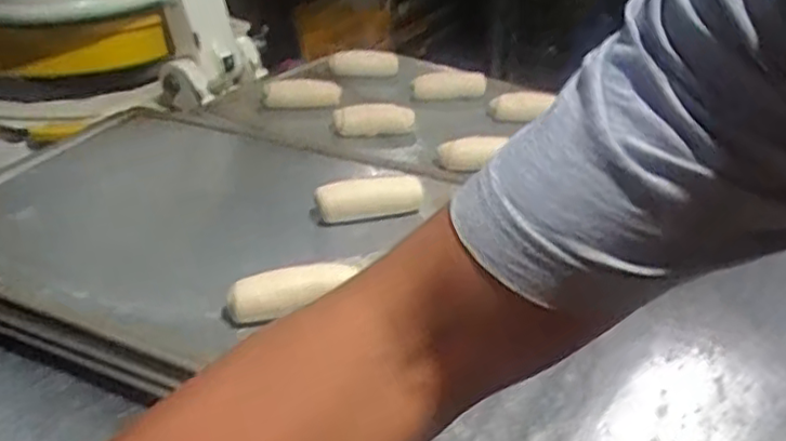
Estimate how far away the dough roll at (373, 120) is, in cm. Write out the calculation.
Edges: (332, 121), (415, 118)
Physical size: about 10.1 cm
Size in the image = sqrt((415 - 332)^2 + (121 - 118)^2) = 83 px
Focal length: about 690 px
Distance = focal length * physical size / size in the image = 690 * 10.1 / 83 = 84.0 cm
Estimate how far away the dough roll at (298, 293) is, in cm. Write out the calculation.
Edges: (226, 309), (359, 269)
Physical size: about 10.2 cm
Size in the image = sqrt((359 - 226)^2 + (309 - 269)^2) = 139 px
Distance = focal length * physical size / size in the image = 690 * 10.2 / 139 = 50.6 cm
